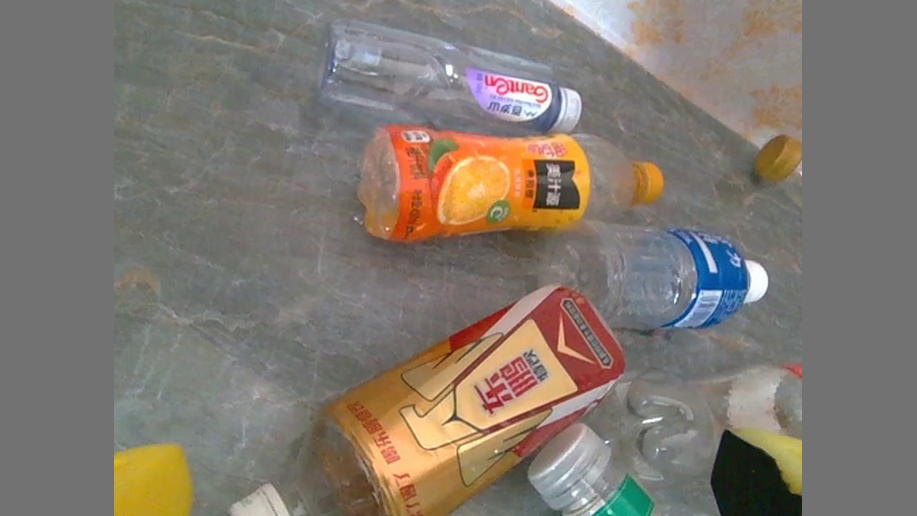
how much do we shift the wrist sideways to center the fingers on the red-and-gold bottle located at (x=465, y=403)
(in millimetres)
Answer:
6 mm right to line up with the red-and-gold bottle located at (x=465, y=403).
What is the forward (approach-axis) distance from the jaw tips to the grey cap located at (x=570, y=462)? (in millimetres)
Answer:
111 mm along the approach axis.
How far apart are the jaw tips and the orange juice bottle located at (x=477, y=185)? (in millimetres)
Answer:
208 mm in a straight line.
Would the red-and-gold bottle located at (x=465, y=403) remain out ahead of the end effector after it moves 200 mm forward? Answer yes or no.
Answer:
no
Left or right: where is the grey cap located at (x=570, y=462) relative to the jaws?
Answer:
Right!
